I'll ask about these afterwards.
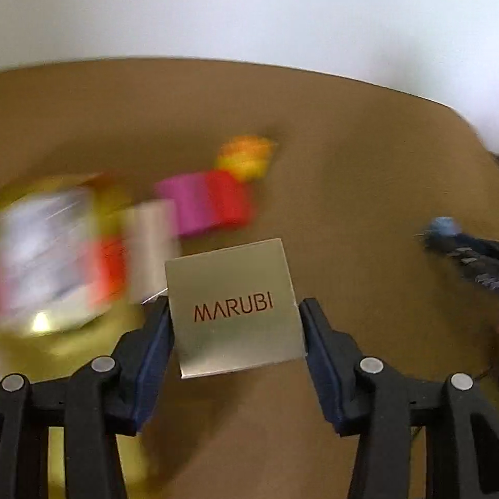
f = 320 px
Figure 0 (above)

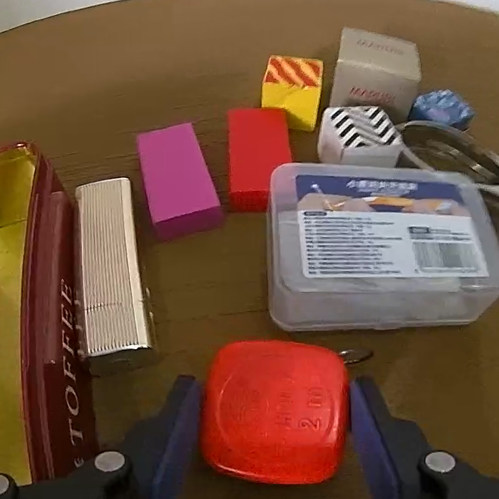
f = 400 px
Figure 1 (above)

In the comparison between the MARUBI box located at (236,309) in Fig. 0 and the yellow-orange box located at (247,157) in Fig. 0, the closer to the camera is the MARUBI box.
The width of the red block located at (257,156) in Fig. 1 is 0.03 m.
